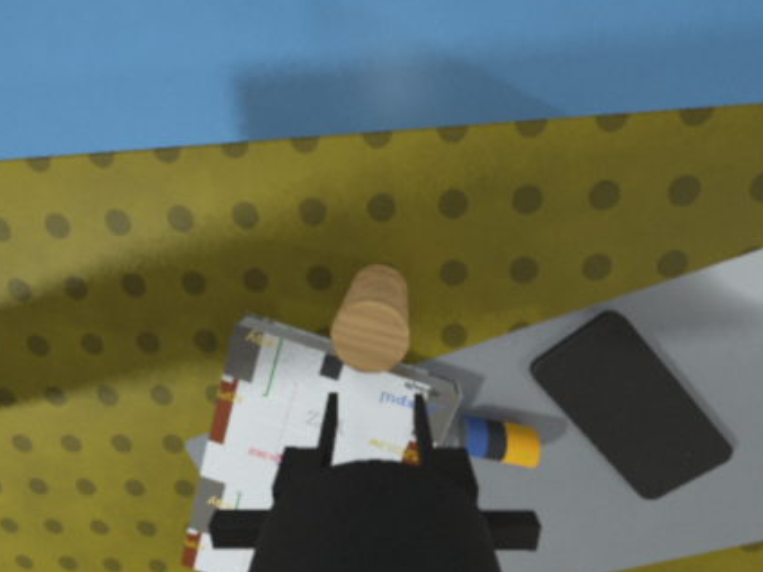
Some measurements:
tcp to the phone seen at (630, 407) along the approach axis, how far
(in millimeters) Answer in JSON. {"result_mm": 57}
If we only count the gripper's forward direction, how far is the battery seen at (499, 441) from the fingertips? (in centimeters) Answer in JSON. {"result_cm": 4.7}
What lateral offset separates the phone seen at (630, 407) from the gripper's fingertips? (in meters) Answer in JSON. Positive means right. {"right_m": 0.176}
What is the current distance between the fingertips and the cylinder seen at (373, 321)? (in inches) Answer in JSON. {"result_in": 1.7}
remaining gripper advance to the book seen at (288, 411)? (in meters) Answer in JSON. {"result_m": 0.063}
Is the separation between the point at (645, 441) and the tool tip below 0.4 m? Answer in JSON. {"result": true}
